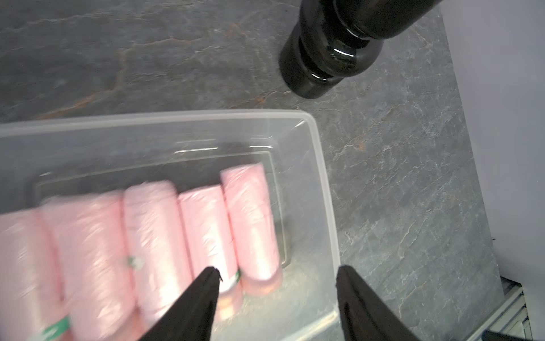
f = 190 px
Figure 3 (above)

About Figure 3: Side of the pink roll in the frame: left.
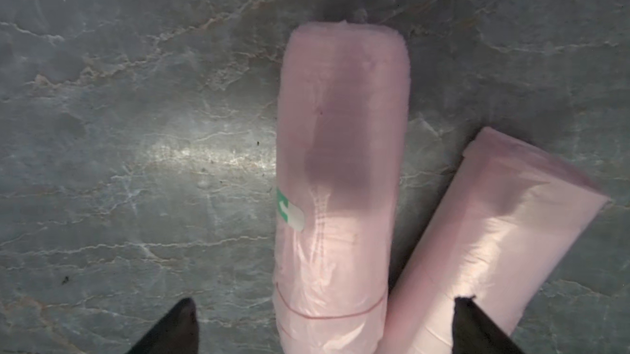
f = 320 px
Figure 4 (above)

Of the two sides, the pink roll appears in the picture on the right.
